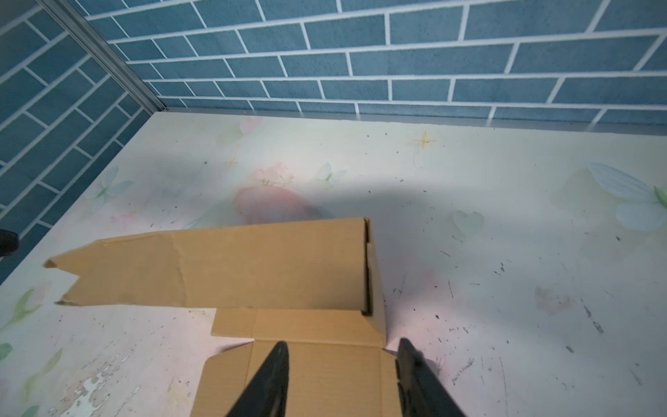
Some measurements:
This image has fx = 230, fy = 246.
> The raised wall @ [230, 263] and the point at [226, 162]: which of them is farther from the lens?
The point at [226, 162]
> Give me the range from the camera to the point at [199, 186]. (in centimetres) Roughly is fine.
42 centimetres
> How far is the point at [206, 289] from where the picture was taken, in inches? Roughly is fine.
5 inches
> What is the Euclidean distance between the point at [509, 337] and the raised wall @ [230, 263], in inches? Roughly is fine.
10 inches
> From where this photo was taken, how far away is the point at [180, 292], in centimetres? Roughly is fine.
13 centimetres
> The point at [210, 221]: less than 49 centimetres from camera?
Yep
